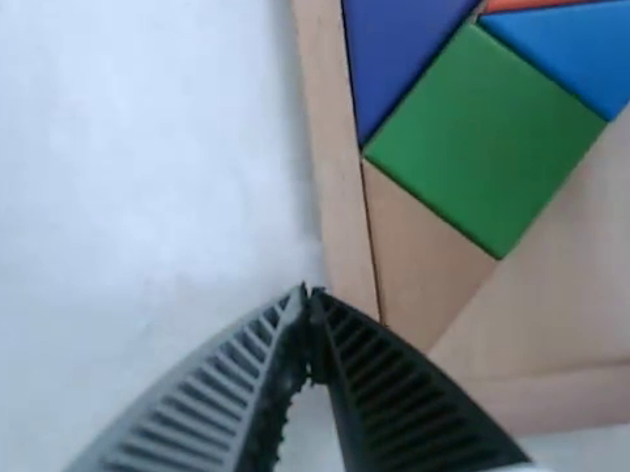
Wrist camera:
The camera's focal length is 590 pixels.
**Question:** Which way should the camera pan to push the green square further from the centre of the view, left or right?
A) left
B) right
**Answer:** A

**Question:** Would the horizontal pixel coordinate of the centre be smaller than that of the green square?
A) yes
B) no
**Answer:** A

